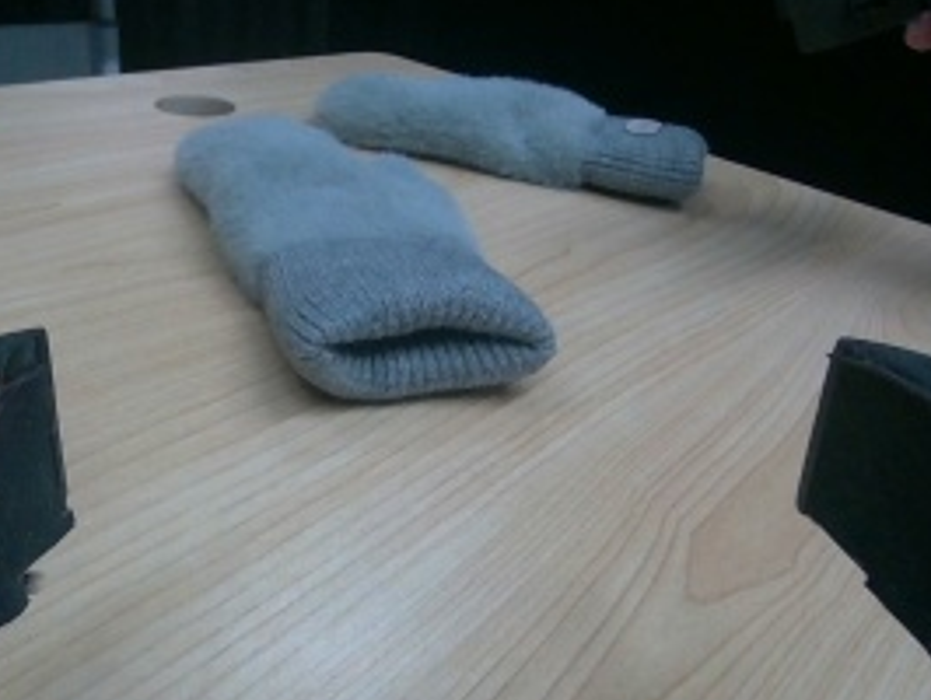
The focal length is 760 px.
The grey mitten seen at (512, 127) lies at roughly 42 cm from the camera.
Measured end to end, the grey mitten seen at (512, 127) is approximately 21 cm.
